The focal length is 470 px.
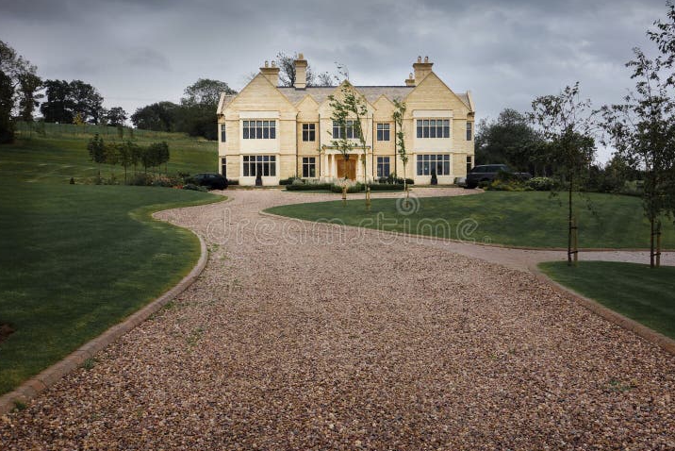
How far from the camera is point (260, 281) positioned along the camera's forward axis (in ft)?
36.4

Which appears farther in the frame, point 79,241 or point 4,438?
point 79,241

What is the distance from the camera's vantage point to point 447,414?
4.92 m

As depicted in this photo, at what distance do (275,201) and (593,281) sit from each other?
74.1 feet

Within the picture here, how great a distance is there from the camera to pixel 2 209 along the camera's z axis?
17.5m

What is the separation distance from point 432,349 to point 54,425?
4639 mm

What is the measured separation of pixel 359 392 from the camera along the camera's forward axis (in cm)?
543

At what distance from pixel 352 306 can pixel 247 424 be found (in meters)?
4.54

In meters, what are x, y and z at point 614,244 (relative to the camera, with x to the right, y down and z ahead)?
(10.43, 0.72, 17.60)

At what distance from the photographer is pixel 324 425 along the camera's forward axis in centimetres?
467

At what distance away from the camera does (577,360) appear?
21.4ft

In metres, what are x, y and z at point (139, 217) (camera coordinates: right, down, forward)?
(-9.12, -0.38, 22.10)

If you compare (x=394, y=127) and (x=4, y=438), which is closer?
(x=4, y=438)

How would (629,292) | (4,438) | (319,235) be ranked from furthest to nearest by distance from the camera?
(319,235) → (629,292) → (4,438)

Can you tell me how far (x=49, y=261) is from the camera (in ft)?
35.5

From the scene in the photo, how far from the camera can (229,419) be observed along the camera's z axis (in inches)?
190

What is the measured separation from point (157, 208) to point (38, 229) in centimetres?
1173

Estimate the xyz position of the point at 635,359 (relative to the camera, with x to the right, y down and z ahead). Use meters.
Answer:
(4.20, 1.88, 6.60)

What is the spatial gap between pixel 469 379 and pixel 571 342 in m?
2.49

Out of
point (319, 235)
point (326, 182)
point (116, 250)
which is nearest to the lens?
point (116, 250)

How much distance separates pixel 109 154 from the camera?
144 feet

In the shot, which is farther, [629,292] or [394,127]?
[394,127]

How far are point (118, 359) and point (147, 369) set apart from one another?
2.00 ft
